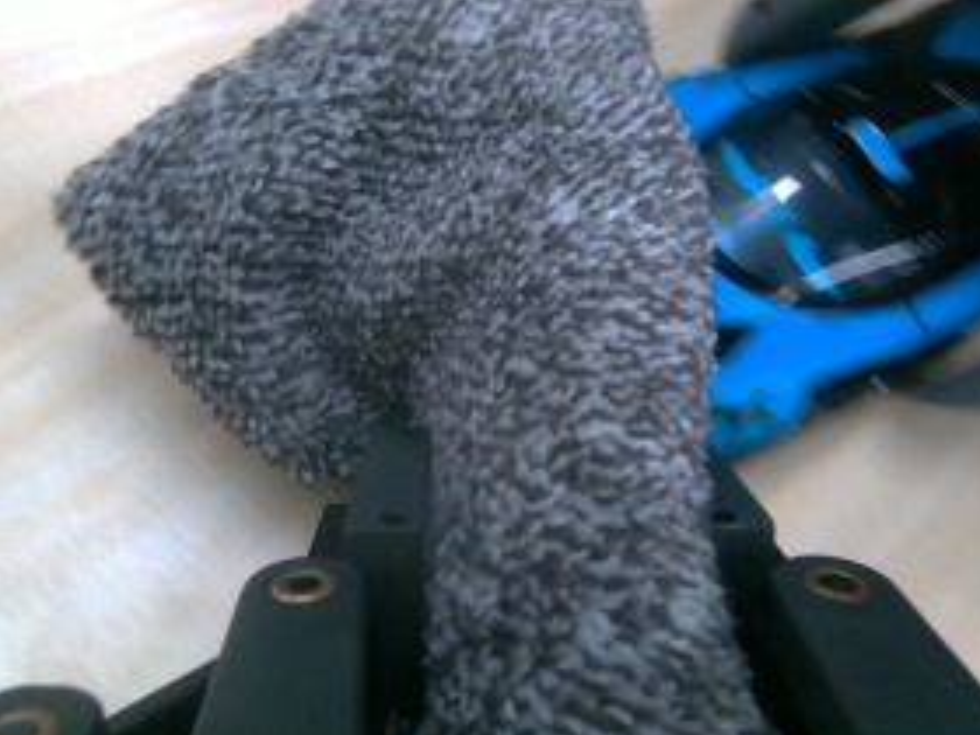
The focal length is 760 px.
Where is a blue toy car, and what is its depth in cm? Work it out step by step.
Position in the image: (925, 180)
Edges: (809, 53), (960, 333)
Span in the image = sqrt((960 - 809)^2 + (333 - 53)^2) = 318 px
Actual span ≈ 6.0 cm
Depth = focal length * actual span / span in the image = 760 * 6.0 / 318 = 14.3 cm
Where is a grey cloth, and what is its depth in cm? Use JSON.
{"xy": [386, 232], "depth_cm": 8.8}
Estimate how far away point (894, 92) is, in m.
0.14
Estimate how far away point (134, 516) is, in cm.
11.0
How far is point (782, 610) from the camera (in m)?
0.07
